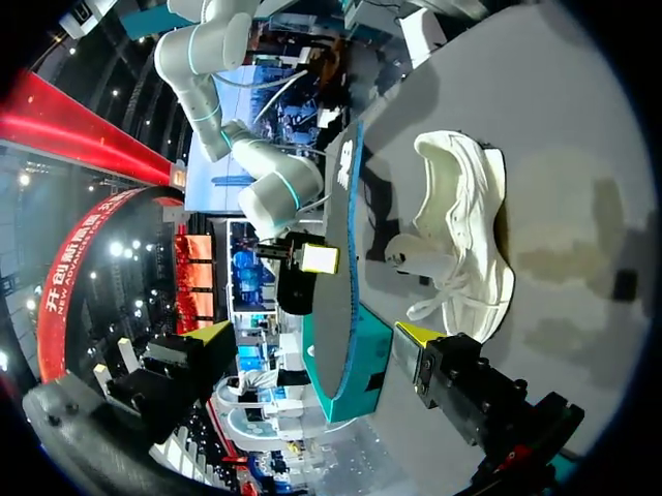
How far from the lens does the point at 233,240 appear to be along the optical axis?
6.210 metres

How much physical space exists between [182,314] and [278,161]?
24.809ft

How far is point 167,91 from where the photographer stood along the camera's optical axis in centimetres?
417.4

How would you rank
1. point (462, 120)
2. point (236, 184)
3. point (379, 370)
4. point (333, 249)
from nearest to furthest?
point (333, 249) < point (462, 120) < point (379, 370) < point (236, 184)

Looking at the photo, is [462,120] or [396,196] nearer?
[462,120]

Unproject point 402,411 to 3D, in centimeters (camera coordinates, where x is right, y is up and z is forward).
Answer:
(18.9, -38.9, 37.9)

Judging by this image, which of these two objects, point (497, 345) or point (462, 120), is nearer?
point (497, 345)

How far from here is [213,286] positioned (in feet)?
20.664

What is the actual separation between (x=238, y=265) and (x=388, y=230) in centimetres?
641.8

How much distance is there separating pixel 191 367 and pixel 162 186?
6.548 m

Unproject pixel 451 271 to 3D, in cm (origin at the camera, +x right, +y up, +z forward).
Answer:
(13.6, -2.6, 20.1)

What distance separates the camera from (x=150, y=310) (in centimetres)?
492.8

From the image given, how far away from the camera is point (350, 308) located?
149mm

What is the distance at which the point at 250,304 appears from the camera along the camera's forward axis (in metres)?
6.471

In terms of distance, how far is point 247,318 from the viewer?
6.433 m

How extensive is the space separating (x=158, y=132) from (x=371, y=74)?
6310 millimetres

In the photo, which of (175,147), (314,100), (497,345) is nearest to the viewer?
(497,345)

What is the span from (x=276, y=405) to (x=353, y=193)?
5.742 metres

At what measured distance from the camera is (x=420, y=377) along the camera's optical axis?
2.94 inches

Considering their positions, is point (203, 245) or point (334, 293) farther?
point (203, 245)

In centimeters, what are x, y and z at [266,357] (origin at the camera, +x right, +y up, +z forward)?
(-152.0, -301.9, 529.4)

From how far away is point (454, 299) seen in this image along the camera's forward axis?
0.226m

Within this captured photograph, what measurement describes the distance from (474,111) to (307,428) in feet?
18.713
